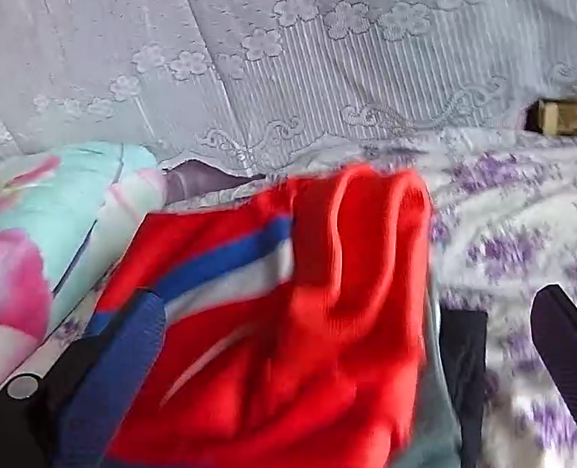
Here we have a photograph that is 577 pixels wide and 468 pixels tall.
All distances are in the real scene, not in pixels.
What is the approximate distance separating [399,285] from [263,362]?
66 millimetres

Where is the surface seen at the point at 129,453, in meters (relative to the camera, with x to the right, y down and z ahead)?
(-0.087, 0.119, 0.215)

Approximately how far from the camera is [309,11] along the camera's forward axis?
0.43 metres

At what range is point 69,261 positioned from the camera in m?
0.47

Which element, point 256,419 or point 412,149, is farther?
point 412,149

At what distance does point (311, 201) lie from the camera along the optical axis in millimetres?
220

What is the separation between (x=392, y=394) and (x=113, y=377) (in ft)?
0.35

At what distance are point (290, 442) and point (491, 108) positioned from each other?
352 millimetres

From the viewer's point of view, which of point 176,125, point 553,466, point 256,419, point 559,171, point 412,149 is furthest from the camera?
point 176,125

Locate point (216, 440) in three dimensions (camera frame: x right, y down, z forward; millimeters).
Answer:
(-34, 92, 188)

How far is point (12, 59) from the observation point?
1.957ft

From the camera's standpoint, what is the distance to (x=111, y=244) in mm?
528

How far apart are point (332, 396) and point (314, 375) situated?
11 mm

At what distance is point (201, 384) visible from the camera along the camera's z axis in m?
0.20

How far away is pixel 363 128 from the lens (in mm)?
467

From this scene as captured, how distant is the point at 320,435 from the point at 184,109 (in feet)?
1.61

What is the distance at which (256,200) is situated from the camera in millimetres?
246

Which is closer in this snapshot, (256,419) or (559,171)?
(256,419)

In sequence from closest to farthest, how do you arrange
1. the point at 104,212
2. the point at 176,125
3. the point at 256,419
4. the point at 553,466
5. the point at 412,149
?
1. the point at 256,419
2. the point at 553,466
3. the point at 412,149
4. the point at 104,212
5. the point at 176,125

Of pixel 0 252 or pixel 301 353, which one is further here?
pixel 0 252

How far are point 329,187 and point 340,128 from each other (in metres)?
0.28

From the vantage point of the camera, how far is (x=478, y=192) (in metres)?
0.37

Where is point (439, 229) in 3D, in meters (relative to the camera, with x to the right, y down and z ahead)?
(0.127, -0.002, 0.373)
